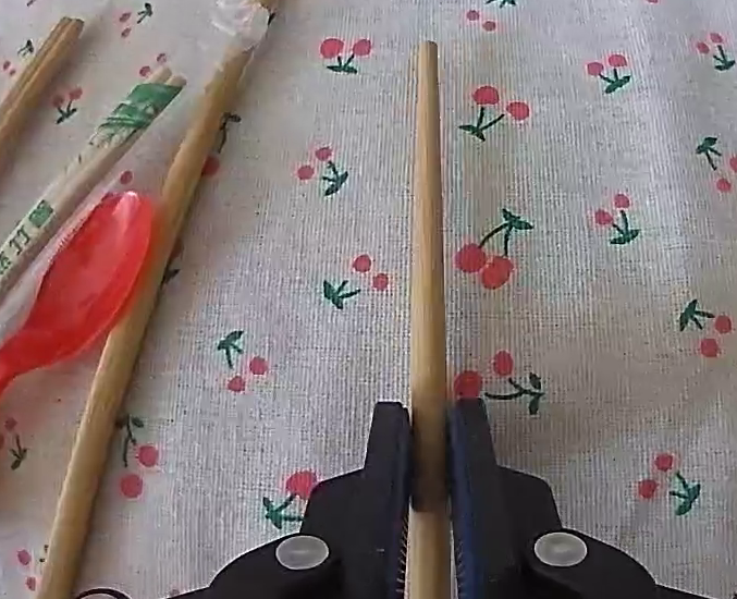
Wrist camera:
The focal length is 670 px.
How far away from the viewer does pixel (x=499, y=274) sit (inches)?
~5.4 inches

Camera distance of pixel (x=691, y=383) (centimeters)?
~12.1 centimeters

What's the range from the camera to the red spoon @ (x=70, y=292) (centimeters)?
~14.4 centimeters

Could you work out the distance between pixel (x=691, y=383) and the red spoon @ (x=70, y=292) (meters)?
~0.135 meters

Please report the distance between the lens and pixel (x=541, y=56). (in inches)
~5.9 inches

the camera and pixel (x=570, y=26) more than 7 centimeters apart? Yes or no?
yes

